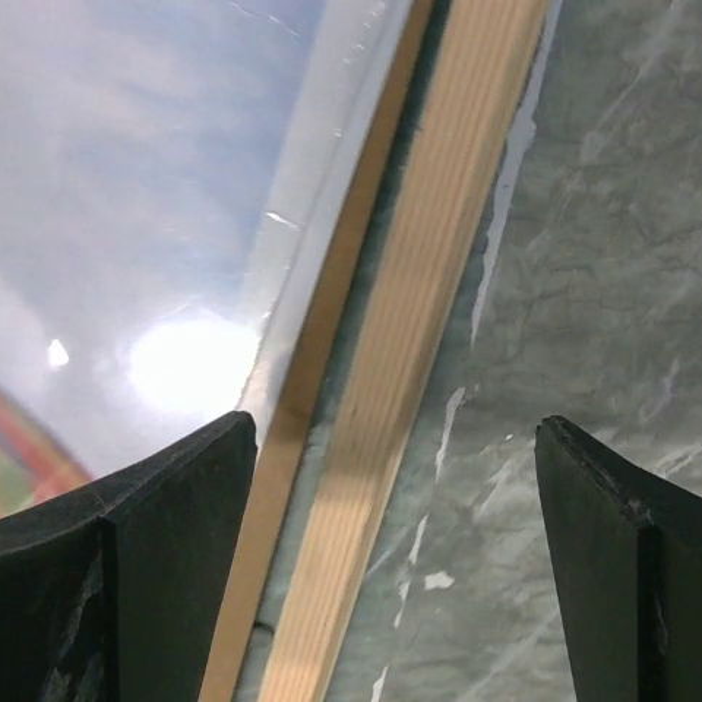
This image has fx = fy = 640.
Q1. how far till the fingertips are even with the brown backing board at pixel x=492, y=29
A1. Close to 2 inches.

Q2. Is the target, the brown backing board at pixel x=492, y=29, left or right of where the fingers are?
A2. My answer: right.

